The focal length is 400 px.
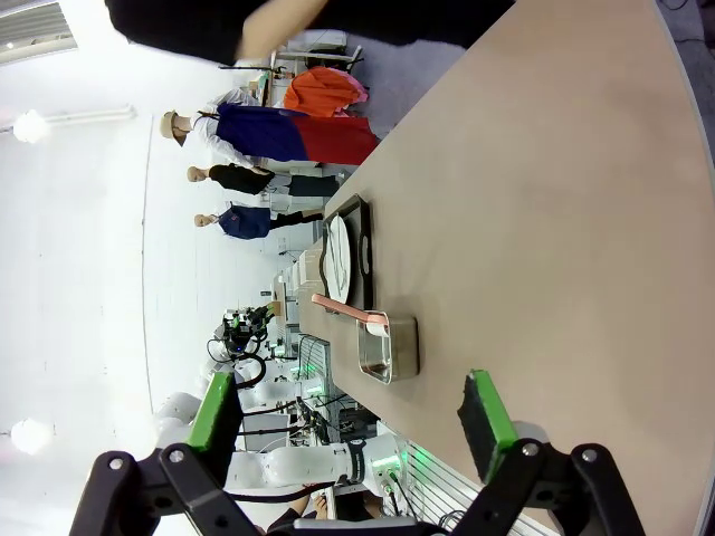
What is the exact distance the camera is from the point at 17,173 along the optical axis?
3.582 meters

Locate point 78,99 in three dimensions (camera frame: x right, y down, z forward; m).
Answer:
(-3.194, -2.002, 3.497)

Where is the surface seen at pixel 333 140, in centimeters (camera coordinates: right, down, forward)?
(-16.8, -88.0, 252.4)

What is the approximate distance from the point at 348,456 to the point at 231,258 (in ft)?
12.853

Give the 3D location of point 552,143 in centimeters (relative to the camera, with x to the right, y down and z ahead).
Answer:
(19.5, -13.3, 36.1)

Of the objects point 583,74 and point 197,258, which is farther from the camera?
point 197,258

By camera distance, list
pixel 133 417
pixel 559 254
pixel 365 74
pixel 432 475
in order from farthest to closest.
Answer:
1. pixel 133 417
2. pixel 365 74
3. pixel 432 475
4. pixel 559 254

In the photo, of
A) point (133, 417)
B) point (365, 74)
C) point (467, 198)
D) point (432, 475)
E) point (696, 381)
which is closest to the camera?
point (696, 381)

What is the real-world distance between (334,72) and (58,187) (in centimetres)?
349.7

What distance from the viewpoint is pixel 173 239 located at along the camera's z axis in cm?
432.9

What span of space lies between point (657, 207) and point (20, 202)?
556.2 cm

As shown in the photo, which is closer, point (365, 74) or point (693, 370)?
point (693, 370)

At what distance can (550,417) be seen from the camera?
1.211 ft

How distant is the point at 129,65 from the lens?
333.2 centimetres

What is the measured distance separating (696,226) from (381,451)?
1049 millimetres

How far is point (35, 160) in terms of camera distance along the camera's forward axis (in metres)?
3.674

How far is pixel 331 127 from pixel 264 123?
1.473ft

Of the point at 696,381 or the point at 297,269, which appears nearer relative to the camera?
the point at 696,381

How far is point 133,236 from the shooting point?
4.147 meters

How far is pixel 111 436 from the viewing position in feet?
12.842

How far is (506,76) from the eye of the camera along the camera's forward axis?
417 millimetres

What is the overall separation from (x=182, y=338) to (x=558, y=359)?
4.589m

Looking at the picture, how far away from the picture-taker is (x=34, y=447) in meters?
3.513
